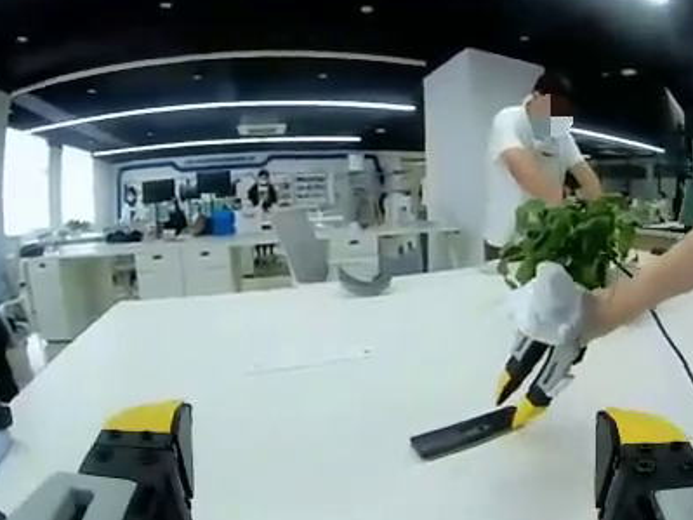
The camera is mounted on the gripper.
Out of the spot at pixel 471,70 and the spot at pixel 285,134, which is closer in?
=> The spot at pixel 471,70.
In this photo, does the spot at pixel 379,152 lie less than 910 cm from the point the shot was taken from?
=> Yes.
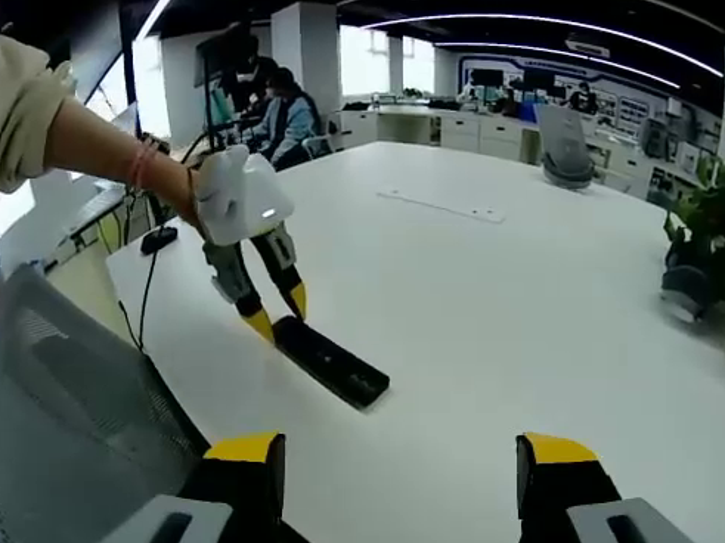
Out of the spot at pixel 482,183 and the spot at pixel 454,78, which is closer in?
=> The spot at pixel 482,183.
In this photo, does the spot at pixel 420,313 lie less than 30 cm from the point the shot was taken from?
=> No.
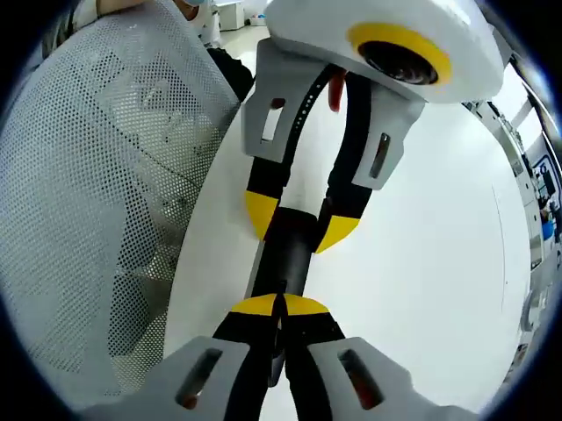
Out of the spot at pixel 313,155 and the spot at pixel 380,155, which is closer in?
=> The spot at pixel 380,155.
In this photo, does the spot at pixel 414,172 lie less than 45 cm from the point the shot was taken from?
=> Yes.
